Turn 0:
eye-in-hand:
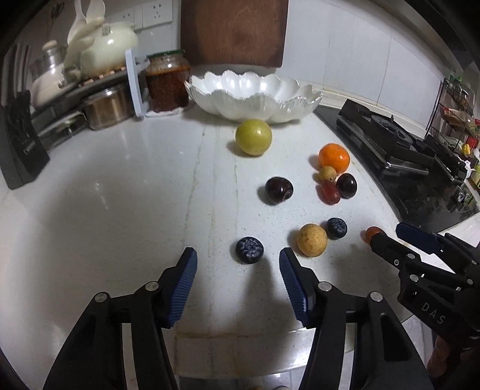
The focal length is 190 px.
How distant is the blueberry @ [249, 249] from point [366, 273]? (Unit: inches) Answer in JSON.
{"estimate_in": 4.5}
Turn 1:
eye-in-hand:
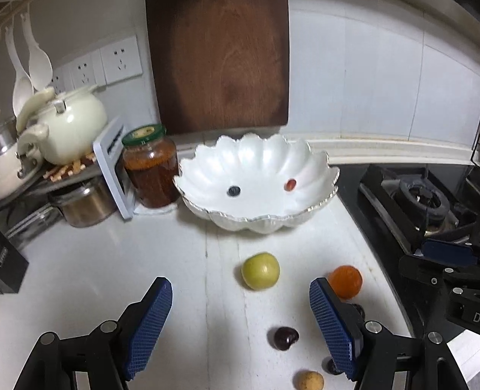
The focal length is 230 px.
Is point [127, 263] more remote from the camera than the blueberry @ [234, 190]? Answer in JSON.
{"estimate": false}
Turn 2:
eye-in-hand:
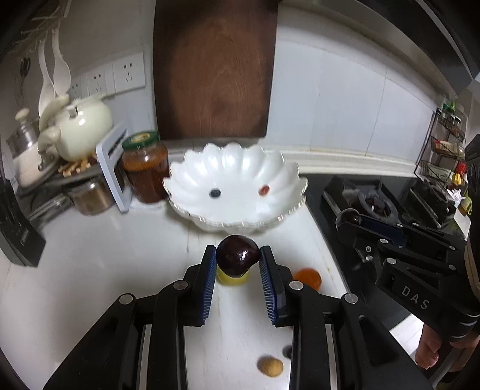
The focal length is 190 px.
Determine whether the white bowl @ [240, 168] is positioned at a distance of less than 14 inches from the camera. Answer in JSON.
{"estimate": false}
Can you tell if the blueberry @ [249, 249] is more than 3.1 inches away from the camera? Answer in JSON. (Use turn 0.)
{"estimate": true}
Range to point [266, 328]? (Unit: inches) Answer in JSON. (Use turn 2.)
{"estimate_in": 8.2}
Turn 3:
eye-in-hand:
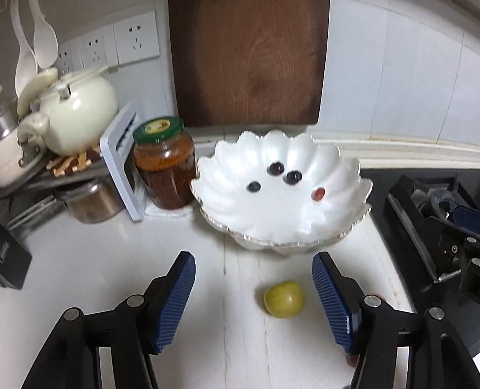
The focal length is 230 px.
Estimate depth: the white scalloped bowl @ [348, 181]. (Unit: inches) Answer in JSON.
{"estimate_in": 15.0}
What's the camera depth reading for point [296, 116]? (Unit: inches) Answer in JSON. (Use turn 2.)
{"estimate_in": 17.3}
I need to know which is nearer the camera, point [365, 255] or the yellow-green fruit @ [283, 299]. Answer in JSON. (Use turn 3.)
{"estimate": "yellow-green fruit @ [283, 299]"}
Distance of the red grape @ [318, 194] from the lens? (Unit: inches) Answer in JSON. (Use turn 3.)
{"estimate_in": 15.3}
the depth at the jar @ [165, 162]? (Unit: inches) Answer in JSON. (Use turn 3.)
{"estimate_in": 13.0}
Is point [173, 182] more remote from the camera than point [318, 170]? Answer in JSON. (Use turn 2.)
{"estimate": false}
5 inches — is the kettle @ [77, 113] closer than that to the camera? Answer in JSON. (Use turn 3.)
{"estimate": false}
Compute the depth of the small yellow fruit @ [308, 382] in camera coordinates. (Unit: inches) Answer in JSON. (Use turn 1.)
{"estimate_in": 6.5}
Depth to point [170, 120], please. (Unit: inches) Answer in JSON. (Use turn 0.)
{"estimate_in": 13.0}
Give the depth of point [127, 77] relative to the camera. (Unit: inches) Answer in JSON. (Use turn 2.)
{"estimate_in": 11.9}
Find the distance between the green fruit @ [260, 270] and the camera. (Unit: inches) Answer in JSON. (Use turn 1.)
{"estimate_in": 10.3}
